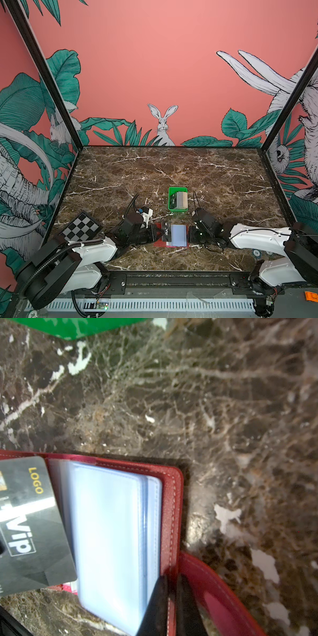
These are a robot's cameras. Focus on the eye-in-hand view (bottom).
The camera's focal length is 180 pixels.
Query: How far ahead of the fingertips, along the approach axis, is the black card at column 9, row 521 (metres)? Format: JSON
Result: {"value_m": 0.027}
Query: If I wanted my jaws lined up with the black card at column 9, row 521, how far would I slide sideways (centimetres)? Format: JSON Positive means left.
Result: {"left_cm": 9.8}
